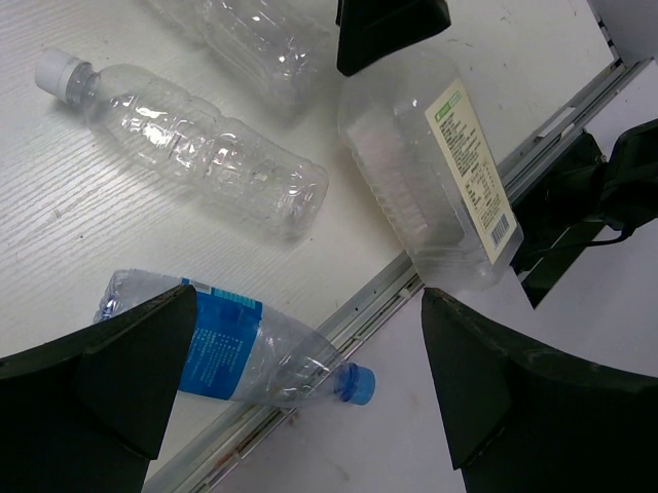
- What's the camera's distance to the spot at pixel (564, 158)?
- Somewhere near 48.7cm.
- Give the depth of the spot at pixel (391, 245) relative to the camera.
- Looks like 39.9cm.
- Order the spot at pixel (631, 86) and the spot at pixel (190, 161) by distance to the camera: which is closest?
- the spot at pixel (190, 161)
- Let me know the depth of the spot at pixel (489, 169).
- The depth is 30.9cm.
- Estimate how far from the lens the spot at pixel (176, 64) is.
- Approximately 32.8cm.
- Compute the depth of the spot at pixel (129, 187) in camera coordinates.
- Maybe 31.3cm.
